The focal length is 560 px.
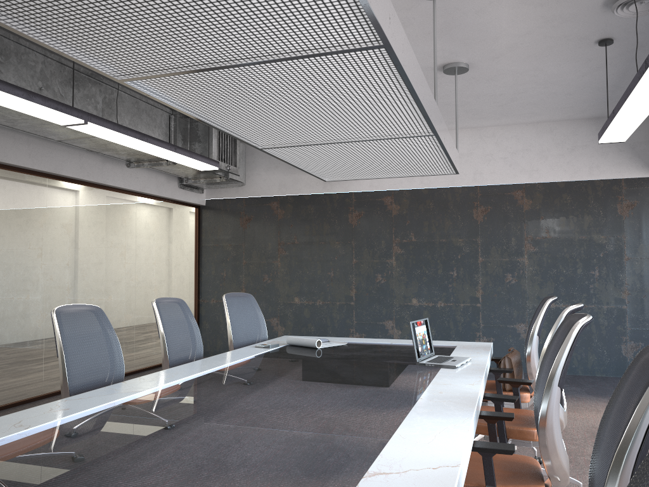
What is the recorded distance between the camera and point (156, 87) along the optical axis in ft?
9.60

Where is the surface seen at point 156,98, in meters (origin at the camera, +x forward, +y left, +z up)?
(3.04, 0.91, 0.78)

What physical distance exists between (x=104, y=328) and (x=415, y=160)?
2.85m

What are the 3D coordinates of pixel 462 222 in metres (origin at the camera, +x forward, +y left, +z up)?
(7.85, -1.93, 0.29)

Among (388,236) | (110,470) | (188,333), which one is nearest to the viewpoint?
(110,470)

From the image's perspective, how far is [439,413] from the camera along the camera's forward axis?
2.40 metres

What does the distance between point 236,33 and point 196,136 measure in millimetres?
4830

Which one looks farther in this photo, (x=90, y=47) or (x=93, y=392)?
(x=93, y=392)

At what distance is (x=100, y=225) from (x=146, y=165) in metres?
0.99

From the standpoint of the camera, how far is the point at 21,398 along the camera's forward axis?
5796 millimetres

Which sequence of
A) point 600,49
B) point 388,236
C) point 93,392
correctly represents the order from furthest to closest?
point 388,236, point 600,49, point 93,392

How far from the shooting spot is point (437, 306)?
790 centimetres

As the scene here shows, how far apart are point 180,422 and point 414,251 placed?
6080mm

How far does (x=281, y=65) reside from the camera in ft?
8.59

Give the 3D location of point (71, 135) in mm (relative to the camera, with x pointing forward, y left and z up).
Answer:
(5409, 2437, 1040)

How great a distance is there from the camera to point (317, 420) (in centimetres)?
230

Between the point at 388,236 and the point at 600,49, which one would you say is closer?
the point at 600,49

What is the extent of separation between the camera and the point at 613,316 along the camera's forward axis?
720cm

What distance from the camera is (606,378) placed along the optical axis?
7.04 meters

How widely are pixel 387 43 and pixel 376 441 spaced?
1565 millimetres

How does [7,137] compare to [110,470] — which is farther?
[7,137]

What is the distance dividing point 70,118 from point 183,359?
1.92m

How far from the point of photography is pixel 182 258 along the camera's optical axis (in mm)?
8692
